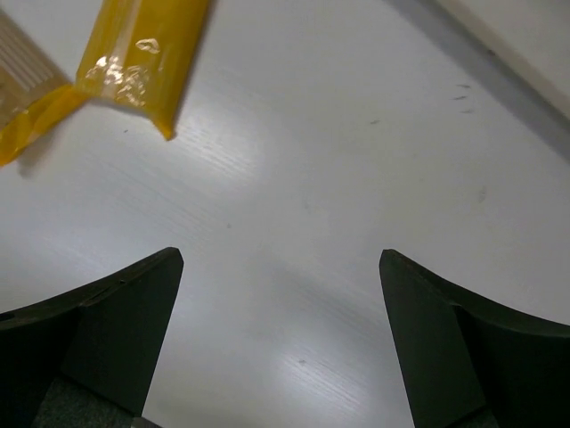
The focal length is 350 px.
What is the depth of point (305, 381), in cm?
32.3
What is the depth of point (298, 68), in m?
0.318
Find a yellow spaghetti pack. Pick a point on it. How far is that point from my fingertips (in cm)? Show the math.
Where the fingertips would meet: at (279, 256), depth ≈ 14.9 cm
Yellow spaghetti pack: at (143, 42), depth ≈ 29.0 cm
Forward = object depth − fingertip depth = 29.0 − 14.9 = 14.1 cm
Right of the fingertips ≈ -11.9 cm
Down from the fingertips ≈ -16.1 cm
Total distance = √(forward² + right² + down²) = √(14.1² + (-11.9)² + (-16.1)²) = 24.5 cm
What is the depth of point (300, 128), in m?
0.319
